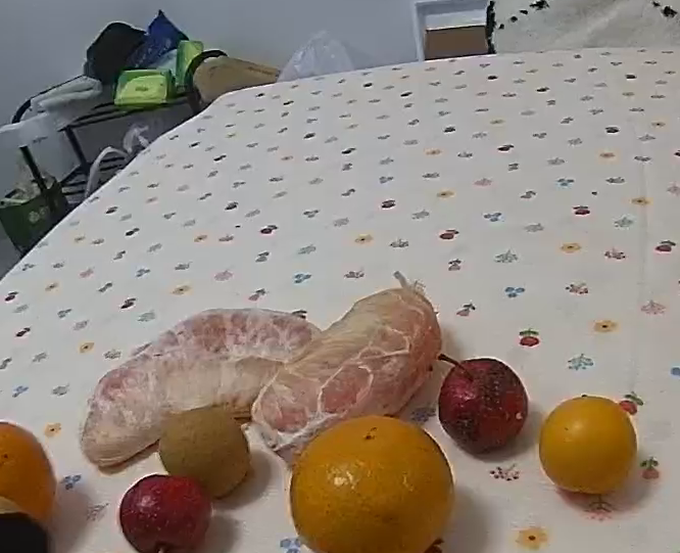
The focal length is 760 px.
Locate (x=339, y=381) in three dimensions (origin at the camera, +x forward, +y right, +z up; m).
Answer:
(0.213, 0.000, -0.029)

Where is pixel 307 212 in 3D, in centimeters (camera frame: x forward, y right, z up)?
(36.6, -1.5, 3.1)

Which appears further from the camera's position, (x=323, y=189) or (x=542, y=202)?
(x=323, y=189)

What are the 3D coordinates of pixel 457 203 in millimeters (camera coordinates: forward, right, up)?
(335, 52, 33)

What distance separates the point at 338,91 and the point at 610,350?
33.8 centimetres

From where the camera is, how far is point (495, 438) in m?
0.200

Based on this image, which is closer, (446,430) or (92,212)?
(446,430)

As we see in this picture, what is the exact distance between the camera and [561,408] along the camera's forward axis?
0.607 ft

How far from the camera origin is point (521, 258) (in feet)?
0.938

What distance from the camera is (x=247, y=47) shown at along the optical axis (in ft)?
6.261

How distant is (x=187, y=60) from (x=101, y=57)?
0.822ft

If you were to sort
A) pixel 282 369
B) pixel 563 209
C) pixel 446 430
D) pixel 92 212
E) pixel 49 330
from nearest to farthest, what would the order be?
pixel 446 430 → pixel 282 369 → pixel 563 209 → pixel 49 330 → pixel 92 212

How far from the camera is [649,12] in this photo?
755mm

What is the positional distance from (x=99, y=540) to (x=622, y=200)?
24.1cm

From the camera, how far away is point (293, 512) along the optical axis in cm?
17.1

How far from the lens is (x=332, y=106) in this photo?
492 mm

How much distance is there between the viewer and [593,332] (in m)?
0.238

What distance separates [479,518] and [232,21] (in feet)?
6.124

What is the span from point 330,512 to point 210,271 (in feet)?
0.621

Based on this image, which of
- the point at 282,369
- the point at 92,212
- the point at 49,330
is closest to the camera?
the point at 282,369

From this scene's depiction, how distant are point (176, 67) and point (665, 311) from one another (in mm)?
1763

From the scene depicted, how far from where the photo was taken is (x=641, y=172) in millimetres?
324

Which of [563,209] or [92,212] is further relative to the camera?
[92,212]
